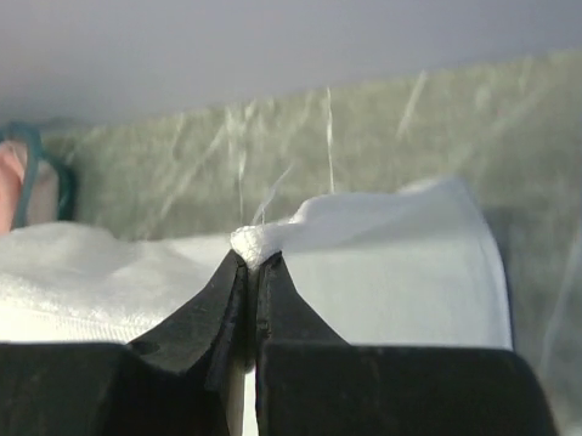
- the spot at pixel column 298, row 32 depth (from camera): 15.0 inches.
- distance from the spot at pixel column 544, row 380 to the spot at pixel column 564, row 254: 3.3 inches.
- Euclidean distance the spot at pixel column 140, row 191 to the spot at pixel column 71, row 41: 7.3 inches.
